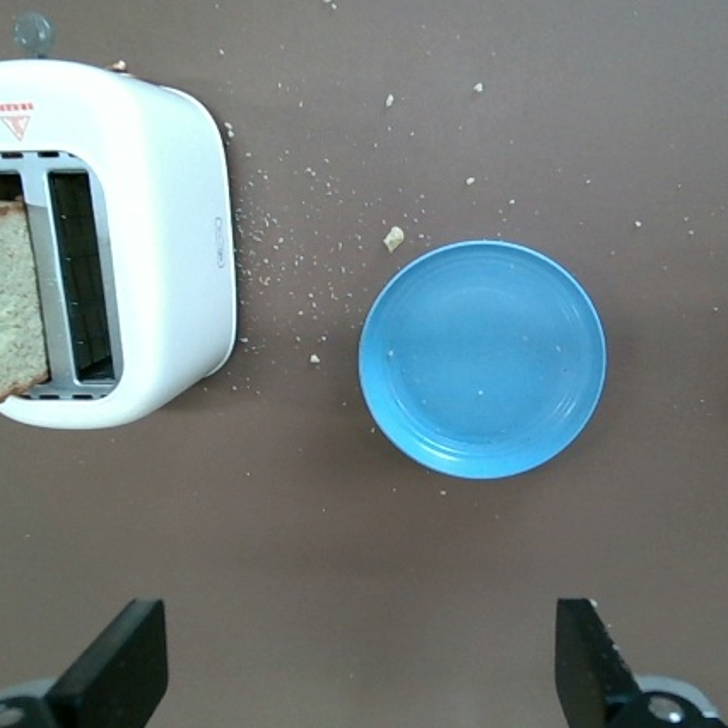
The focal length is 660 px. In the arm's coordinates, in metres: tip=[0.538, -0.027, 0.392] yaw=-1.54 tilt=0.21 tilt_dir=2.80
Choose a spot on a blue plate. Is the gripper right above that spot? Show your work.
Blue plate: at (481, 354)
Spot straight below the gripper: (429, 306)
Error right in the picture ≈ 0.043 m
Error up in the picture ≈ -0.041 m
Picture right, in the arm's axes = (cos(yaw), sin(yaw)) = (cos(-1.54), sin(-1.54)) = (0.031, -1.000)
Picture up, in the arm's axes = (-sin(yaw), cos(yaw)) = (1.000, 0.031)
Move = error right * picture right + error up * picture up = 0.043 * (0.031, -1.000) + (-0.041) * (1.000, 0.031) = (-0.040, -0.044) m
New position = tip + move = (0.538, -0.027) + (-0.040, -0.044) = (0.498, -0.071) m
Distance to move = sqrt((-0.040)^2 + (-0.044)^2) = 0.059 m
Lined up (within 0.02 m)? 0.059 >= 0.02, so no
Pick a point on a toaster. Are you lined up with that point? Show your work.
Toaster: at (113, 158)
Spot straight below the gripper: (429, 306)
Error right in the picture ≈ -0.173 m
Error up in the picture ≈ 0.116 m
Picture right, in the arm's axes = (cos(yaw), sin(yaw)) = (cos(-1.54), sin(-1.54)) = (0.031, -1.000)
Picture up, in the arm's axes = (-sin(yaw), cos(yaw)) = (1.000, 0.031)
Move = error right * picture right + error up * picture up = -0.173 * (0.031, -1.000) + 0.116 * (1.000, 0.031) = (0.111, 0.177) m
New position = tip + move = (0.538, -0.027) + (0.111, 0.177) = (0.649, 0.150) m
Distance to move = sqrt(0.111^2 + 0.177^2) = 0.209 m
Lined up (within 0.02 m)? 0.209 >= 0.02, so no
